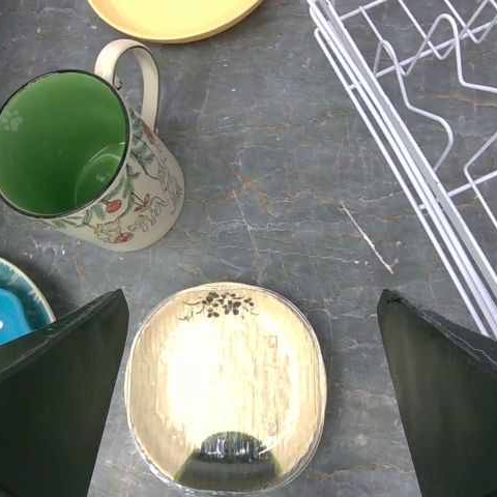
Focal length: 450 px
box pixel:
Not found
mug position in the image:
(79, 154)
